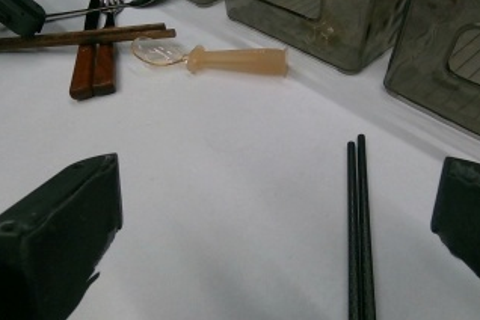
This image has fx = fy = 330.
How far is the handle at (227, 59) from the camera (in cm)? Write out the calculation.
Physical size ~ 7.8 cm
Opposite edges: (187, 58), (285, 62)
Apparent size = sqrt((285 - 187)**2 + (62 - 58)**2) = 98 px
Depth = focal length * physical size / apparent size = 330 * 7.8 / 98 = 26.3 cm
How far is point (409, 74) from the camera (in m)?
0.204
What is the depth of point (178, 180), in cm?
19.0
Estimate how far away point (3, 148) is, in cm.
22.2
